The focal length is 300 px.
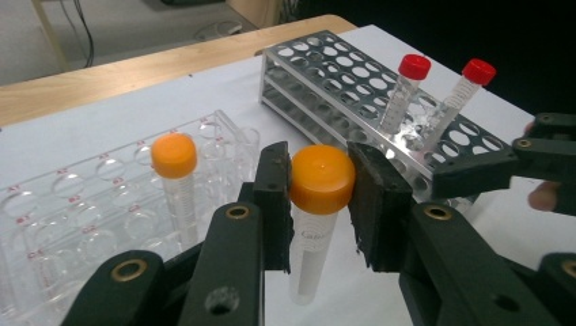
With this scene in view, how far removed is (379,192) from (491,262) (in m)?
0.030

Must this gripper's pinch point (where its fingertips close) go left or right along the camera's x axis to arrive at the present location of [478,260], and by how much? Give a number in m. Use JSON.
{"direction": "right", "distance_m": 0.024}

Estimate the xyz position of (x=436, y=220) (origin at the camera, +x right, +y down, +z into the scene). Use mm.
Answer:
(34, 13, 67)

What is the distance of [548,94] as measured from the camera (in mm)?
778

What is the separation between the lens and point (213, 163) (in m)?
0.204

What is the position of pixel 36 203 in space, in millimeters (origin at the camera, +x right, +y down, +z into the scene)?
(-143, 23, 166)

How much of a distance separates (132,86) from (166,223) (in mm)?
284

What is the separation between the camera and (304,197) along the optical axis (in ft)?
0.308

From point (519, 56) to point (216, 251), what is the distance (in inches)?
40.88

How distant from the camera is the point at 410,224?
0.230 feet

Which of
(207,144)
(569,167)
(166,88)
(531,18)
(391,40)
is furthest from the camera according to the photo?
(531,18)

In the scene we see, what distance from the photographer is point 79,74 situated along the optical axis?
1.258 ft

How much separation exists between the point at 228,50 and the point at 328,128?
0.882 feet

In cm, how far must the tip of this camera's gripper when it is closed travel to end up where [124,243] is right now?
11.8

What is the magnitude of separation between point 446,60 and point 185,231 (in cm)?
105.5

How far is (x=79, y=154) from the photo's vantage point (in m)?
0.276

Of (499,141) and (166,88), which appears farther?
(166,88)

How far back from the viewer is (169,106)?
33.9 centimetres

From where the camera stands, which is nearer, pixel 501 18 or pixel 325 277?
pixel 325 277

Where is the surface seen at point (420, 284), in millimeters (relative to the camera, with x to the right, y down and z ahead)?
(30, 28, 67)

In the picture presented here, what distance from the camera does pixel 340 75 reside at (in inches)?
11.89

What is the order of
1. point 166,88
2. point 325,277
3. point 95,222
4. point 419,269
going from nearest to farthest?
point 419,269
point 95,222
point 325,277
point 166,88

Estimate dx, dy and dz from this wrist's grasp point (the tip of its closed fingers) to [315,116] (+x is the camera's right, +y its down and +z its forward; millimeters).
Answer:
(19, -50, 190)

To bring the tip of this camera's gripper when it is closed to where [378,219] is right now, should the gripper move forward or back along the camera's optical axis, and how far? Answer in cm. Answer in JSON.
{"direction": "back", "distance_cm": 3.5}

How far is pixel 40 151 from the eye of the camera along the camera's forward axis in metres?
0.271

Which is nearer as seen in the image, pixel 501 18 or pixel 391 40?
pixel 391 40

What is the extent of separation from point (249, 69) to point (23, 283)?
13.34 inches
